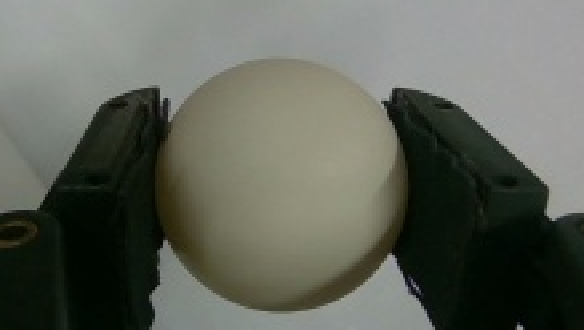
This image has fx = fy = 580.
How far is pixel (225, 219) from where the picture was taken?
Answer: 86 mm
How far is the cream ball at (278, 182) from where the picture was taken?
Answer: 87 mm
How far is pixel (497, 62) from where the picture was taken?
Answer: 269 mm
